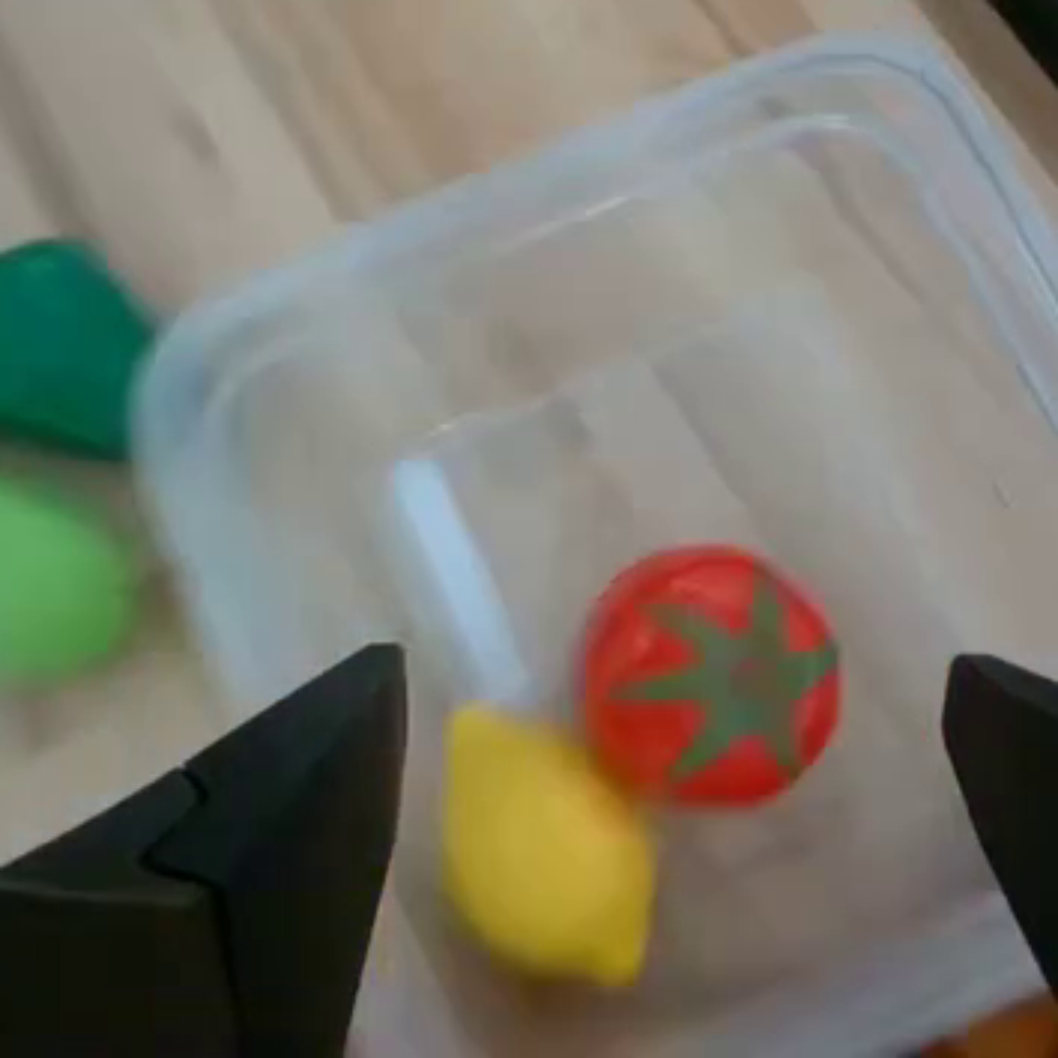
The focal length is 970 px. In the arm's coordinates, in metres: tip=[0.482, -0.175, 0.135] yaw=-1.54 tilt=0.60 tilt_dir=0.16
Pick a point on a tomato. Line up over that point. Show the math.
Tomato: pixel (709, 653)
Spot straight below the gripper: (668, 721)
Error right in the image ~ 0.008 m
Error up in the image ~ 0.013 m
Image right, in the arm's axes = (cos(yaw), sin(yaw)) = (cos(-1.54), sin(-1.54)) = (0.031, -1.000)
Image up, in the arm's axes = (-sin(yaw), cos(yaw)) = (1.000, 0.031)
Move = error right * image right + error up * image up = 0.008 * (0.031, -1.000) + 0.013 * (1.000, 0.031) = (0.013, -0.008) m
New position = tip + move = (0.482, -0.175) + (0.013, -0.008) = (0.495, -0.183) m
Length of the move = sqrt(0.013**2 + (-0.008)**2) = 0.015 m
Lined up before the move (within 0.02 m)? 0.015 < 0.02, so yes
